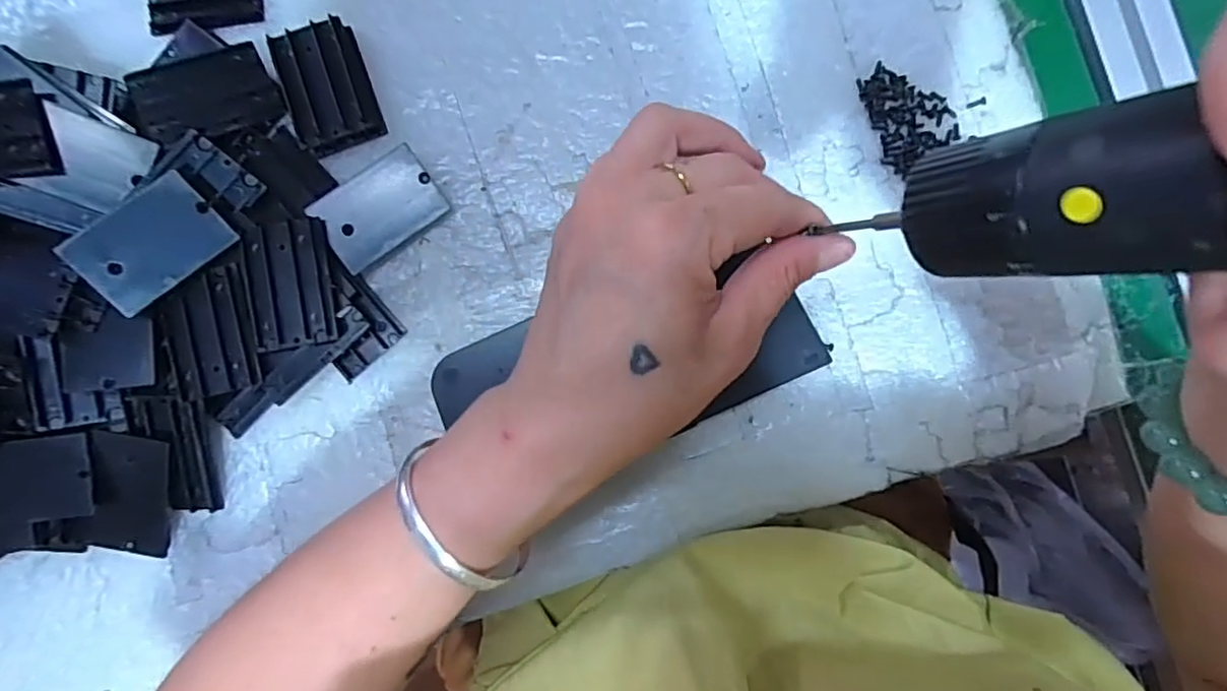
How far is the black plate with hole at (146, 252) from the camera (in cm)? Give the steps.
Endpoints: (88, 284), (205, 201)
Physical span: about 6.0 cm
Apparent span = sqrt((205 - 88)^2 + (284 - 201)^2) = 143 px
Focal length: about 630 px
Depth = focal length * physical span / apparent span = 630 * 6.0 / 143 = 26.4 cm
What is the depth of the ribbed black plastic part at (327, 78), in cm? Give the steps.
Endpoints: (304, 25), (347, 148)
Physical span: about 6.0 cm
Apparent span = sqrt((347 - 304)^2 + (148 - 25)^2) = 130 px
Depth = focal length * physical span / apparent span = 630 * 6.0 / 130 = 29.1 cm
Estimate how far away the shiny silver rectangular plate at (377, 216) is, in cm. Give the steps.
Endpoints: (330, 244), (429, 174)
Physical span: about 5.6 cm
Apparent span = sqrt((429 - 330)^2 + (244 - 174)^2) = 121 px
Depth = focal length * physical span / apparent span = 630 * 5.6 / 121 = 29.2 cm
